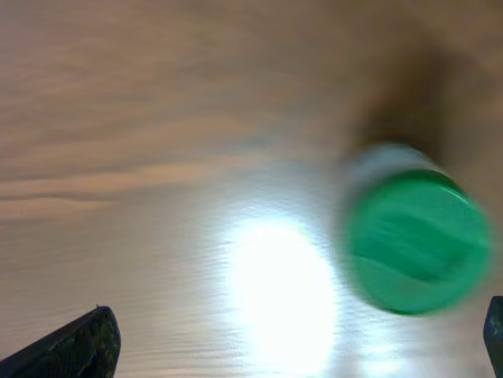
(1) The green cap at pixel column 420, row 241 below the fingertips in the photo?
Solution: No.
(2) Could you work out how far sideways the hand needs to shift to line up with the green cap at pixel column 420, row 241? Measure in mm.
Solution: Best guess: 56 mm right.
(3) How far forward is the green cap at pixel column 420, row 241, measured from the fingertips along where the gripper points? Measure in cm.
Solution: Approx. 6.7 cm.
